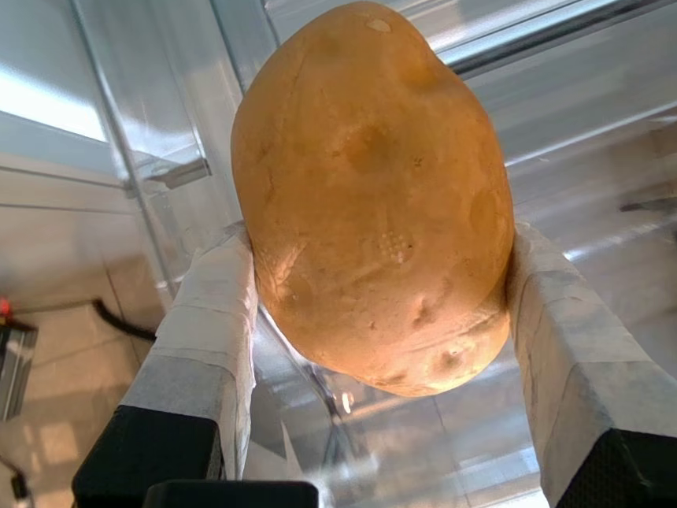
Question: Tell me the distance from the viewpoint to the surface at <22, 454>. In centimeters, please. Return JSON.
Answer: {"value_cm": 120.2}

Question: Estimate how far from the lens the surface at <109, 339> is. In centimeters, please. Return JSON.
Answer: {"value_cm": 116.5}

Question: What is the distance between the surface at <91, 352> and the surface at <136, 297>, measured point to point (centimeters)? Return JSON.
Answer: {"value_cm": 17.2}

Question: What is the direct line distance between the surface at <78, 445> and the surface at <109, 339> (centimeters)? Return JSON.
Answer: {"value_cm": 27.1}

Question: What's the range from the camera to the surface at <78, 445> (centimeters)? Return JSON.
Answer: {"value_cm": 118.9}

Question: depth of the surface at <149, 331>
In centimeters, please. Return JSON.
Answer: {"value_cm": 115.8}

